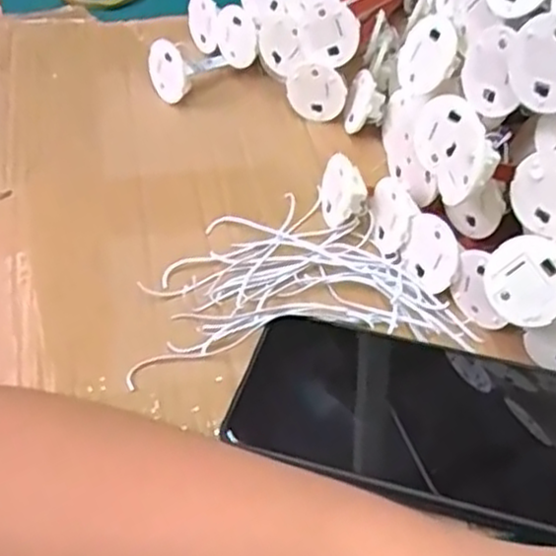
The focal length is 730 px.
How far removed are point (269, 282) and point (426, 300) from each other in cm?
7.9

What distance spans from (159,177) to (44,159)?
7.7 cm

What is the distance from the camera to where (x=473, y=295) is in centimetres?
35.1

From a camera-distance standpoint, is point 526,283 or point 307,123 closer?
point 526,283

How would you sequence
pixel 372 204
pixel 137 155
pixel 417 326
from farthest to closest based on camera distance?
pixel 137 155
pixel 372 204
pixel 417 326

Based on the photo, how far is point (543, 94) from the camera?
1.008ft

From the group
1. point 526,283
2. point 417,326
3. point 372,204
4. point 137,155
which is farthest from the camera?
point 137,155

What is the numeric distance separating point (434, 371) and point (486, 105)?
31.45 inches

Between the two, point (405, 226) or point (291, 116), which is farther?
point (291, 116)

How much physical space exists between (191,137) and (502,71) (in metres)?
0.209

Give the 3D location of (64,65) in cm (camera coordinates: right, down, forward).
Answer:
(-14.9, -14.9, 52.2)

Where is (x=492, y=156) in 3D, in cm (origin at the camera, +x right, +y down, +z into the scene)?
(9.7, -5.5, 32.9)

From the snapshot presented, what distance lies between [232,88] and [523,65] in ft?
0.809

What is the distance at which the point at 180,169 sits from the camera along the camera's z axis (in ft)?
1.458

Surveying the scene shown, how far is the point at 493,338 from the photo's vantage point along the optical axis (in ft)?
1.137

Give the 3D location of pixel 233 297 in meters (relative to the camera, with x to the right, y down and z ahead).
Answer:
(-0.022, 0.010, 0.364)

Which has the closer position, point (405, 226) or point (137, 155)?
point (405, 226)

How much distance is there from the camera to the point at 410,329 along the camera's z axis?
13.52 inches

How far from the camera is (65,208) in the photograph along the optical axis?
1.420 feet

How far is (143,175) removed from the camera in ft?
1.469

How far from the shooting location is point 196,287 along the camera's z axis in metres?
0.370

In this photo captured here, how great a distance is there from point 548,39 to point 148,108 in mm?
279

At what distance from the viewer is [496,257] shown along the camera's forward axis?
0.321 m
